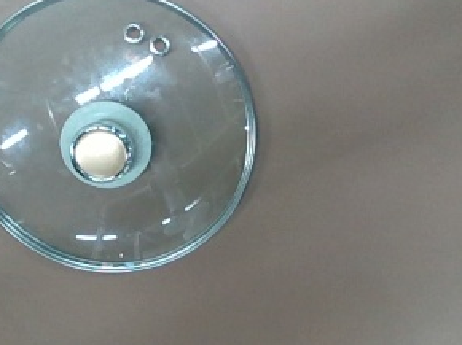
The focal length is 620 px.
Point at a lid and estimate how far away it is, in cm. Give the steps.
Pixel: (188, 175)
Edge pixels: (3, 25), (213, 234)
Span in the image = √((213 − 3)² + (234 − 25)²) = 296 px
True span ≈ 23.9 cm
Distance = focal length × true span / span in the image = 620 × 23.9 / 296 = 50.1 cm
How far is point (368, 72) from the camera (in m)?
0.51
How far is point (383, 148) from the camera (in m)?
0.53
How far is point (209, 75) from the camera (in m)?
0.50
